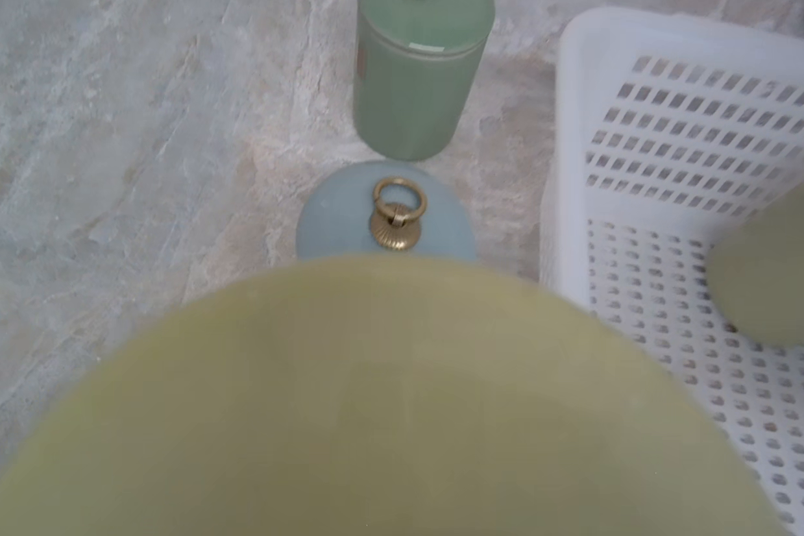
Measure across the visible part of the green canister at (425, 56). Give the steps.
Actual span ≈ 7.1 cm
Edge pixels: (356, 53), (480, 59)
Apparent span = √((480 − 356)² + (59 − 53)²) = 124 px
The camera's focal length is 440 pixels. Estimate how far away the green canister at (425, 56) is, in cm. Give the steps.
Depth = focal length × actual span ÷ apparent span = 440 × 7.1 ÷ 124 = 25.2 cm
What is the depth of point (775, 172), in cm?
25.9
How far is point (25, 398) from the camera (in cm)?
23.0
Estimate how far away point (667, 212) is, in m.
0.283
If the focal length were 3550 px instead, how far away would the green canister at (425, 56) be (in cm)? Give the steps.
Depth = focal length × actual span ÷ apparent span = 3550 × 7.1 ÷ 124 = 203.3 cm
